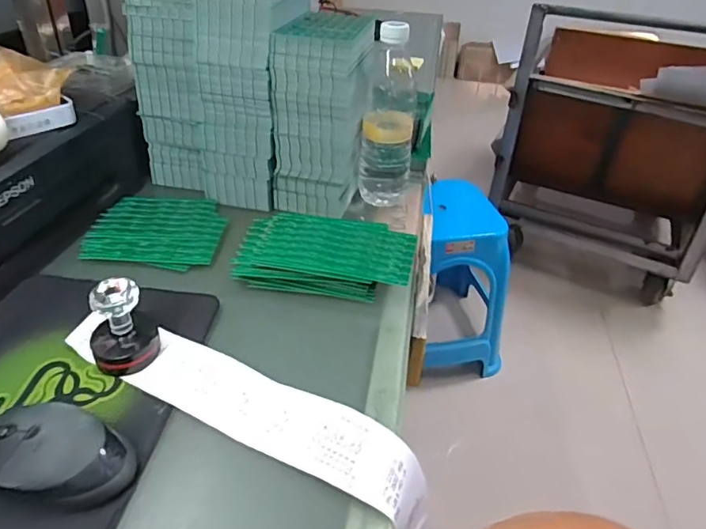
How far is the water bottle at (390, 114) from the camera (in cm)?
62.0
